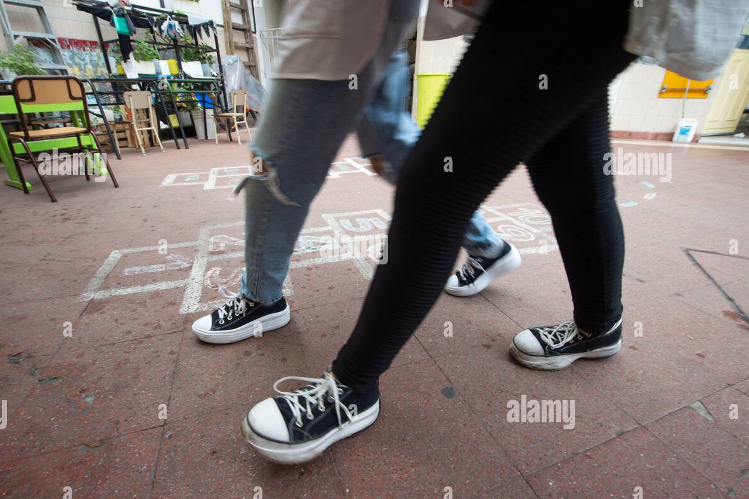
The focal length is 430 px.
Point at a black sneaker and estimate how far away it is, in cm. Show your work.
Pixel: (307, 418)
Edge pixels: (245, 439), (378, 397)
Size in the image = sqrt((378 - 245)^2 + (439 - 397)^2) = 139 px
Actual size: about 24.0 cm
Depth = focal length * actual size / size in the image = 430 * 24.0 / 139 = 74.2 cm
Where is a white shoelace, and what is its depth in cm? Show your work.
Pixel: (313, 396)
Edge pixels: (274, 390), (351, 413)
Size in the image = sqrt((351 - 274)^2 + (413 - 390)^2) = 80 px
Actual size: about 14.0 cm
Depth = focal length * actual size / size in the image = 430 * 14.0 / 80 = 75.2 cm
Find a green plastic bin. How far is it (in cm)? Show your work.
Pixel: (429, 94)
Edge pixels: (418, 125), (436, 73)
Size in the image = sqrt((436 - 418)^2 + (125 - 73)^2) = 55 px
Actual size: about 59.2 cm
Depth = focal length * actual size / size in the image = 430 * 59.2 / 55 = 462.8 cm
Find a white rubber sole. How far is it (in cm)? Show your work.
Pixel: (311, 446)
Edge pixels: (252, 449), (375, 420)
Size in the image = sqrt((375 - 252)^2 + (449 - 420)^2) = 126 px
Actual size: about 21.2 cm
Depth = focal length * actual size / size in the image = 430 * 21.2 / 126 = 72.3 cm
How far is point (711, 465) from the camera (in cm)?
71.1
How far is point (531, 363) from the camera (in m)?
0.923
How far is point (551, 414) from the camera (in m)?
0.823
